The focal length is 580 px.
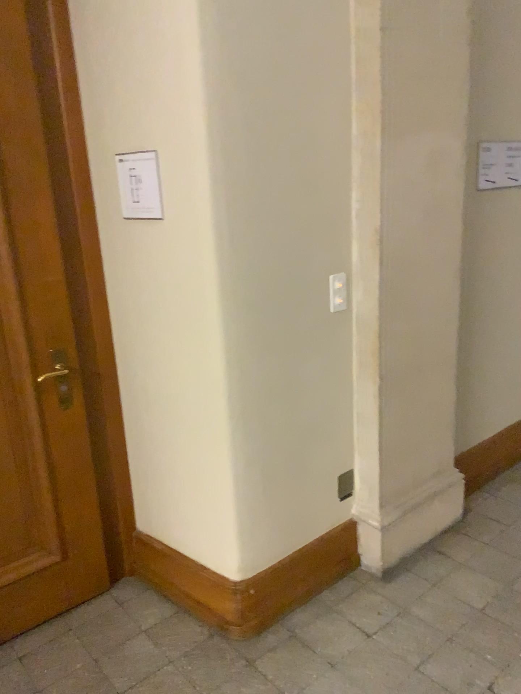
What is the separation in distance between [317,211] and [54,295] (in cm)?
99

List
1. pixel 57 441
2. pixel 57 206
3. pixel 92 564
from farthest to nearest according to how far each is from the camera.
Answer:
pixel 92 564
pixel 57 441
pixel 57 206

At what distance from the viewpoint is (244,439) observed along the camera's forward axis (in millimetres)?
2021

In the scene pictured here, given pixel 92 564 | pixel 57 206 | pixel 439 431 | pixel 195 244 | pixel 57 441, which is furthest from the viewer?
pixel 439 431

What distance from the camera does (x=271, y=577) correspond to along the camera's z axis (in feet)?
7.21

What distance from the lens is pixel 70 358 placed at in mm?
2156

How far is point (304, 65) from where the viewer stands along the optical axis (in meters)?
1.87

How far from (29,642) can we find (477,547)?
189 cm

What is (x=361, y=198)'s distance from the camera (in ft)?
6.85

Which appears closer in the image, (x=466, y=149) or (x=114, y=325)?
(x=114, y=325)

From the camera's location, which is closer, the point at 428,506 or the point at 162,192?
the point at 162,192

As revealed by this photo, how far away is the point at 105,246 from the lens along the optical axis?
7.01ft

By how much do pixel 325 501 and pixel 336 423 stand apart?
1.09ft

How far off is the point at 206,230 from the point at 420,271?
3.10ft

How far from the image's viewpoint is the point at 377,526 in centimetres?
238

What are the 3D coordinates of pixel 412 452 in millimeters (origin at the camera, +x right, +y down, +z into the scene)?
(662, 491, 2490)

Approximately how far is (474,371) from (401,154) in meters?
1.23

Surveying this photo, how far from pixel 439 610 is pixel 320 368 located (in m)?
1.03

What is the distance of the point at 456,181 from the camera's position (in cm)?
229

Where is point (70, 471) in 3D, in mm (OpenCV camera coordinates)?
(-729, 511, 2223)

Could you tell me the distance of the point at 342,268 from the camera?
219 cm

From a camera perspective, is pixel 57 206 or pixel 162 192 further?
pixel 57 206

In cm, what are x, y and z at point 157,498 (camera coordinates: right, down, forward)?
(-41, 64, 232)
